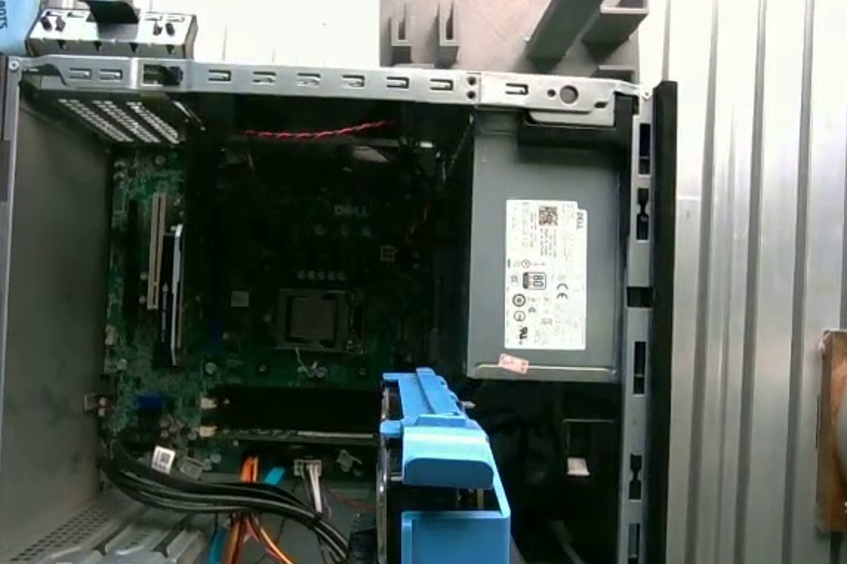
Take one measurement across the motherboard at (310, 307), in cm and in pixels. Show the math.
Actual size: about 24.4 cm
Opposite edges: (108, 300), (434, 312)
Size in pixels = sqrt((434 - 108)^2 + (312 - 300)^2) = 326 px
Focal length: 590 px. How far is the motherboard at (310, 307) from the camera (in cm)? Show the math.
Depth = focal length * actual size / size in pixels = 590 * 24.4 / 326 = 44.2 cm
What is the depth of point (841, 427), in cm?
45.0
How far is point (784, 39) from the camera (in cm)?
47.5
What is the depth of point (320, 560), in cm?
44.7
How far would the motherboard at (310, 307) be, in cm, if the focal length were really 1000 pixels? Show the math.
Depth = focal length * actual size / size in pixels = 1000 * 24.4 / 326 = 74.8 cm
